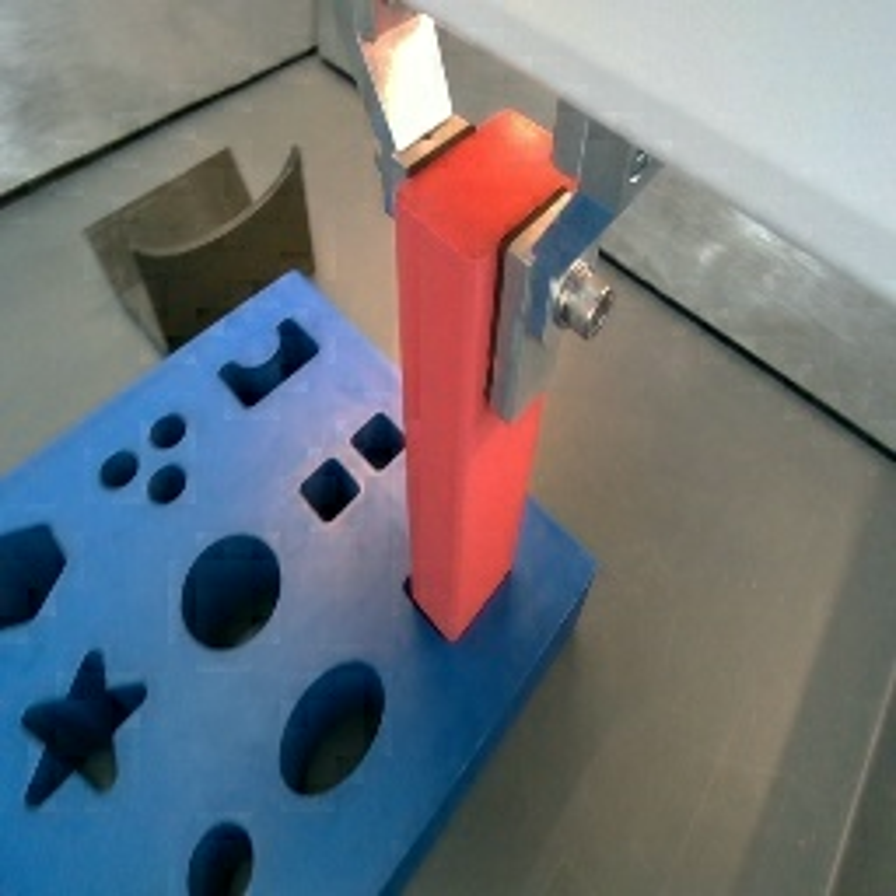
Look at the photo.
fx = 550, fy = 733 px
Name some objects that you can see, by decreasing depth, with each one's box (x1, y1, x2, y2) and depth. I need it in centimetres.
- curved metal bracket: [133, 150, 315, 346]; 34.6 cm
- blue shape sorting board: [0, 273, 595, 896]; 22.2 cm

